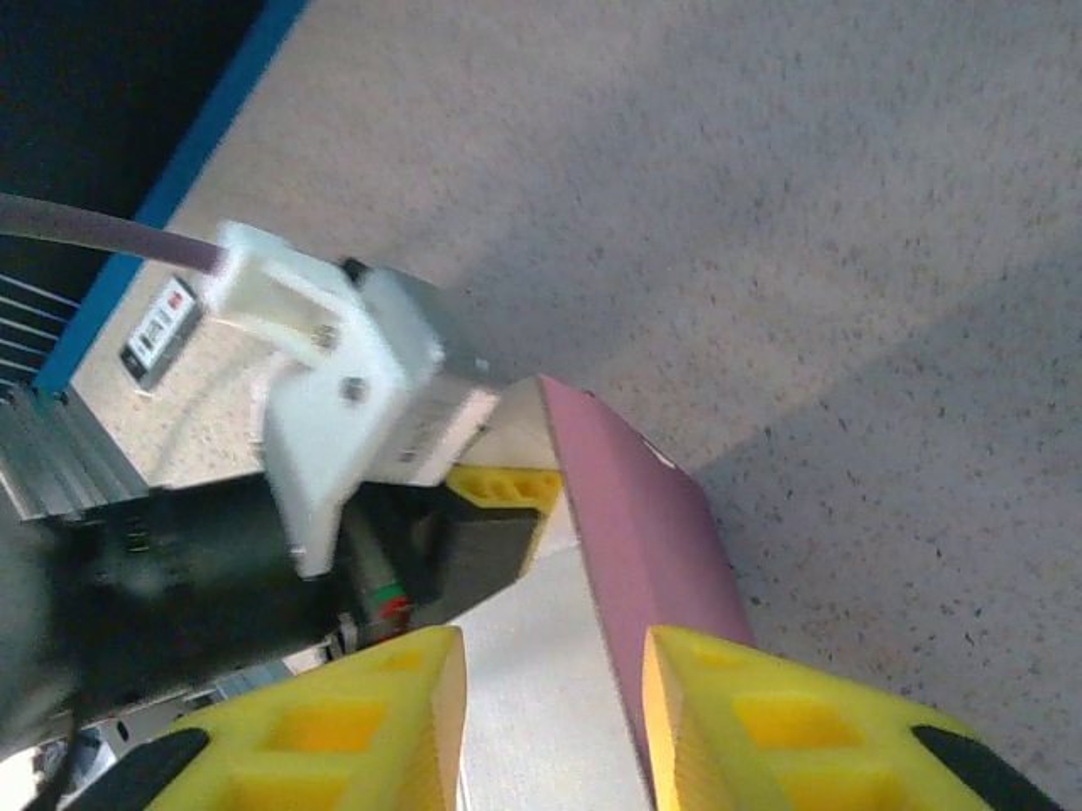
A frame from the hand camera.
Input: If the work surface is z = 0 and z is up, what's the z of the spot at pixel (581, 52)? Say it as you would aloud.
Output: Zero centimetres
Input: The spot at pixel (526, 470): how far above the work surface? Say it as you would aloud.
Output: Ten centimetres
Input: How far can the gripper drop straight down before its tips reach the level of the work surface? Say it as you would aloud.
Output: Twenty-one centimetres
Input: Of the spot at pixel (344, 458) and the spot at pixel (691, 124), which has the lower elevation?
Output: The spot at pixel (691, 124)
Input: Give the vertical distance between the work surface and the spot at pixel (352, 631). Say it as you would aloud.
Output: Sixteen centimetres
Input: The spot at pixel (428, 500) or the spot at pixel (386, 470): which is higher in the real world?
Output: The spot at pixel (386, 470)
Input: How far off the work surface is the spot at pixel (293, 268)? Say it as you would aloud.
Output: Twenty centimetres
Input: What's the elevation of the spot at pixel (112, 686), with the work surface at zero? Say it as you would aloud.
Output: Nineteen centimetres
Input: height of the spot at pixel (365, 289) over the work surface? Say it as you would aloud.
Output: Nineteen centimetres
